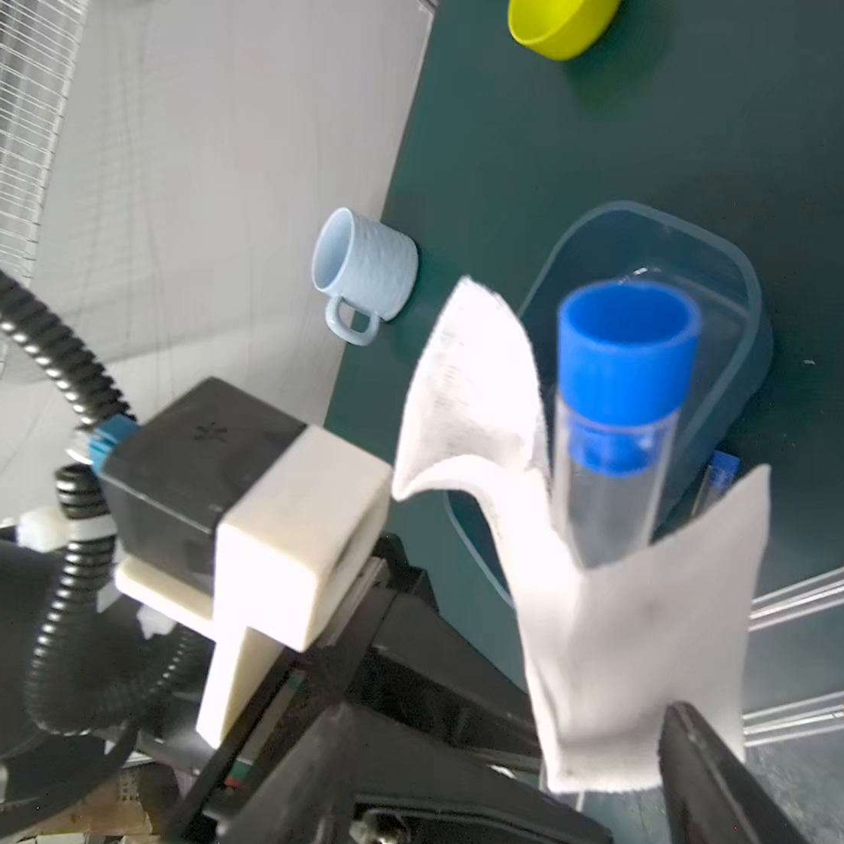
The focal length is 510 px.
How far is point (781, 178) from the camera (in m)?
0.328
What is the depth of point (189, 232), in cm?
58.5
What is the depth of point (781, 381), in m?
0.307
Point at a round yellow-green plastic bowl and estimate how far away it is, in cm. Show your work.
Position in the image: (566, 36)
Edge pixels: (510, 30), (603, 30)
Size in pixels = 603 − 510 = 93 px
Actual size ≈ 8.7 cm
Depth = focal length × actual size ÷ size in pixels = 510 × 8.7 ÷ 93 = 47.7 cm
